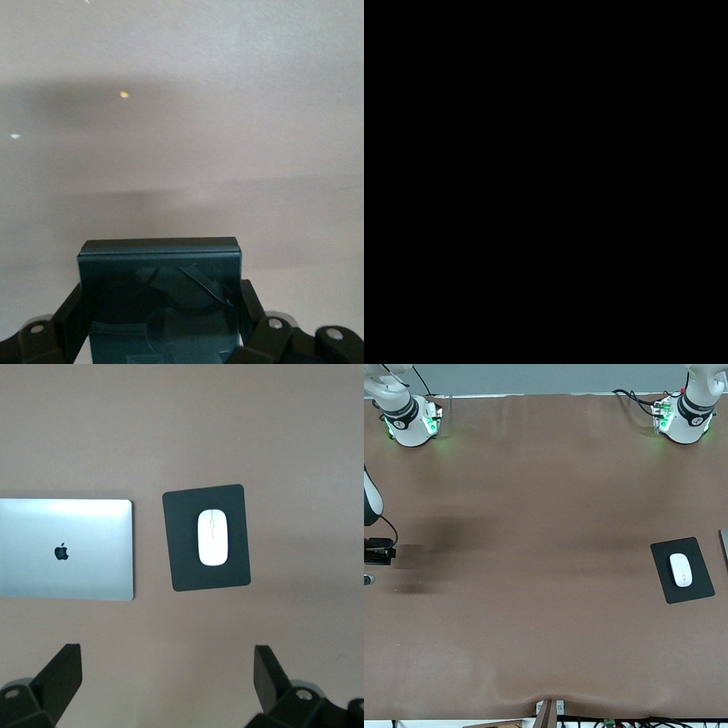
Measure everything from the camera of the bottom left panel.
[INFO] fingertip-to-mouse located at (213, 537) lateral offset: Right 64 mm.
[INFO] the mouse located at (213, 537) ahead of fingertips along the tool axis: 423 mm.
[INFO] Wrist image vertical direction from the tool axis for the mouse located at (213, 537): Up.
